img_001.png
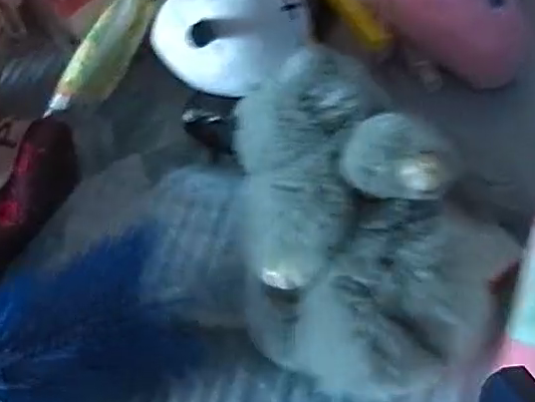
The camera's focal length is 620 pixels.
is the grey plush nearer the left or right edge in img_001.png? Right
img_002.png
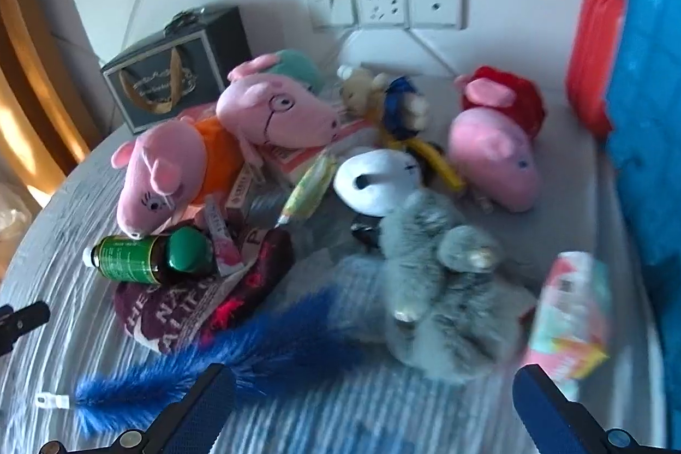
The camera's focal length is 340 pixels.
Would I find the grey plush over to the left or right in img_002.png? Right
